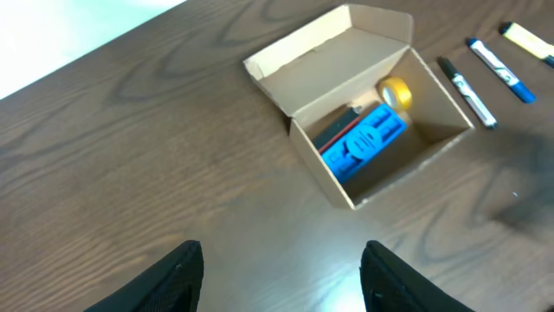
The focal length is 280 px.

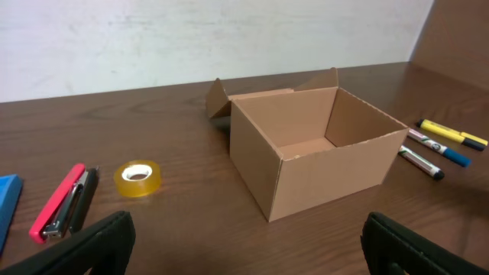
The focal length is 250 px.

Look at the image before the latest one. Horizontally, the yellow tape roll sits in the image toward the right.
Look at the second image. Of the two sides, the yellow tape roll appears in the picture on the left.
